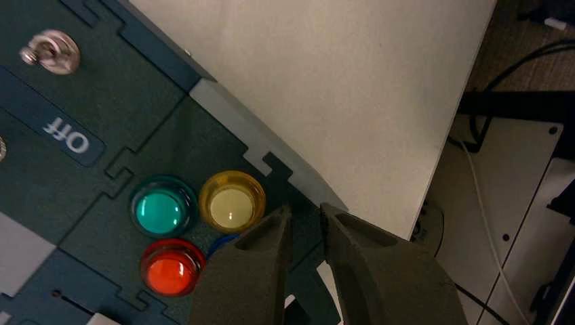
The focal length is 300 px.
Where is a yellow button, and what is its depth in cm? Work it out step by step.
Position in the image: (231, 209)
Opposite edges: (199, 201), (265, 201)
Apparent size = 265 - 199 = 66 px
Physical size ≈ 3.2 cm
Depth = focal length * physical size / apparent size = 300 * 3.2 / 66 = 14.5 cm
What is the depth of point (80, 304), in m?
0.152
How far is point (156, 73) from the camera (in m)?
0.132
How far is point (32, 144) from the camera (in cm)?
13.2
